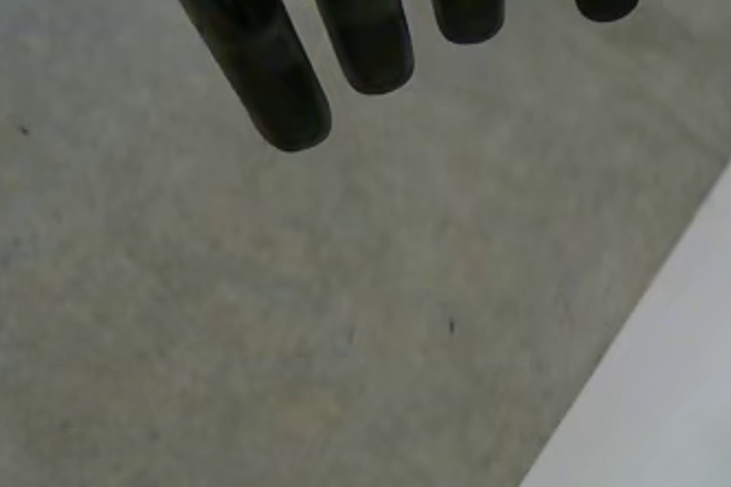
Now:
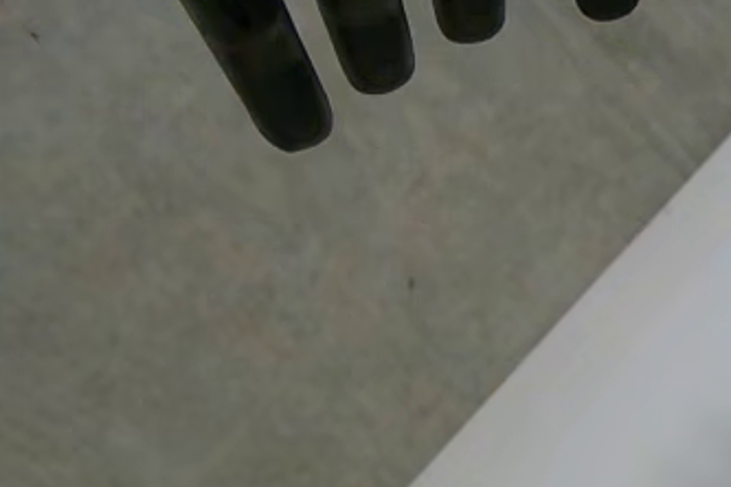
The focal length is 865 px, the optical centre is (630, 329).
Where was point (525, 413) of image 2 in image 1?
[594, 445]
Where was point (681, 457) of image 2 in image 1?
out of view
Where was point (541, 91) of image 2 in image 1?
[555, 98]
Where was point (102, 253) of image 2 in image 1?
[127, 345]
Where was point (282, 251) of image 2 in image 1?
[311, 313]
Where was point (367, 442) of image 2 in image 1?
out of view
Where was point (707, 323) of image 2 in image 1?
out of view
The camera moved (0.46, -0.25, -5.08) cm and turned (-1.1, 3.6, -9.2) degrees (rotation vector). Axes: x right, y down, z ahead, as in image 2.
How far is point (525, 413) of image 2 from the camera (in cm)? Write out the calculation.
In image 1: (594, 445)
Lens distortion: small
Without the rotation = (594, 445) rotated by (1.1, -3.6, 9.2) degrees = (523, 417)
Shift in y = 417 − 413 = 4 px, too small to triangulate
Estimated depth ≈ 55.5 cm
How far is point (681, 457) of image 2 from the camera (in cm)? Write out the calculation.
In image 1: out of view, so can't triangulate
Estimated depth ≈ 35.1 cm
